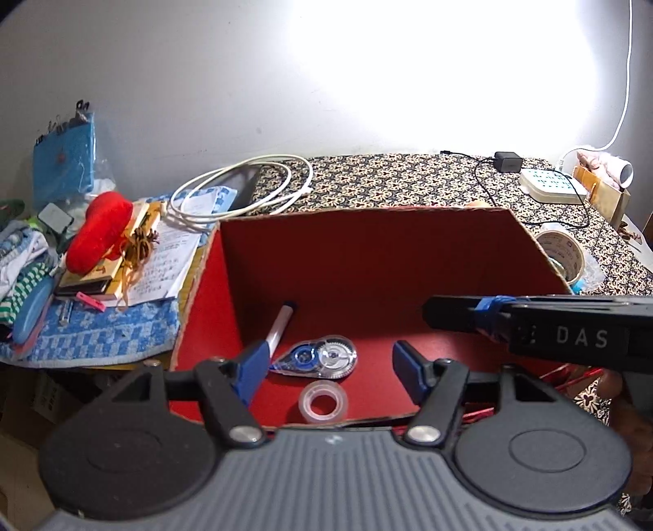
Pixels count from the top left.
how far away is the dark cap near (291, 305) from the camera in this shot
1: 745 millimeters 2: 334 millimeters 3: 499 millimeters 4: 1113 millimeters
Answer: 2
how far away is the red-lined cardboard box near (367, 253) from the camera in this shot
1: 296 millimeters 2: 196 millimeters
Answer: 1
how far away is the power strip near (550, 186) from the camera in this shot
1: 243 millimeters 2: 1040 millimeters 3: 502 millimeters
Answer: 3
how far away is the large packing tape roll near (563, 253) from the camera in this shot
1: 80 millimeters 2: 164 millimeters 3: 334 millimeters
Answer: 3
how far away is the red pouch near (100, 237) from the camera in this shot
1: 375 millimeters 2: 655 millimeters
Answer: 1
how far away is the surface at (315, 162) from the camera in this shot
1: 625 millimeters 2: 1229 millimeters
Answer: 1
